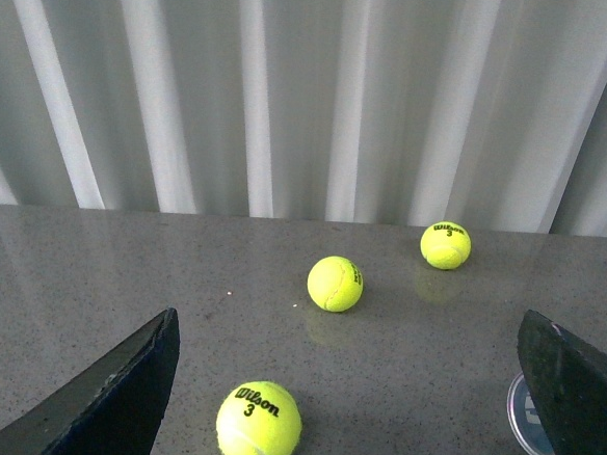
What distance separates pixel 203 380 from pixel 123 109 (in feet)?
1.468

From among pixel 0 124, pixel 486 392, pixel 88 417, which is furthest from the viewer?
pixel 0 124

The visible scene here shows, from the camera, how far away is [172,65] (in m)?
0.583

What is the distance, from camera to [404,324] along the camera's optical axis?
1.612 ft

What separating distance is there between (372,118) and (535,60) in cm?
23.7

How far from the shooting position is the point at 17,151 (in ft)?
2.246

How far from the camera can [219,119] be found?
0.640 meters

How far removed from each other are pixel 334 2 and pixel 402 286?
382mm

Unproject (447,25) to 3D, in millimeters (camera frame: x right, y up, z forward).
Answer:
(192, 269, 554)

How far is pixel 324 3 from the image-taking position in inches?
21.33

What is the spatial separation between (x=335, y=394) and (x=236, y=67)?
45.0 centimetres

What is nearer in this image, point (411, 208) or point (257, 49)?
point (257, 49)

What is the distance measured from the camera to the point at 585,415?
0.077 meters

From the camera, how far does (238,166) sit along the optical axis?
26.55 inches

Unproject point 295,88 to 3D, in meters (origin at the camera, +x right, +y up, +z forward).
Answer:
(-0.011, 0.199, 0.602)

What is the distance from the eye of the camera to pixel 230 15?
1.811 feet

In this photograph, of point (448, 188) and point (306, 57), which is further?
point (448, 188)

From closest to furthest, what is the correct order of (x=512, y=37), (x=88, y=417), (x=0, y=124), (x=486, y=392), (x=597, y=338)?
(x=88, y=417), (x=486, y=392), (x=597, y=338), (x=512, y=37), (x=0, y=124)

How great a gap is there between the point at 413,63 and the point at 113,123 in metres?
0.462

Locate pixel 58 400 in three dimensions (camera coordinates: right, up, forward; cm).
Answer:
(-4.1, -2.9, 6.8)

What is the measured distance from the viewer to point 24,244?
1.971ft

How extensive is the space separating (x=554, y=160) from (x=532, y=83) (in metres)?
0.125

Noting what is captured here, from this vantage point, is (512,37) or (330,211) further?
(330,211)
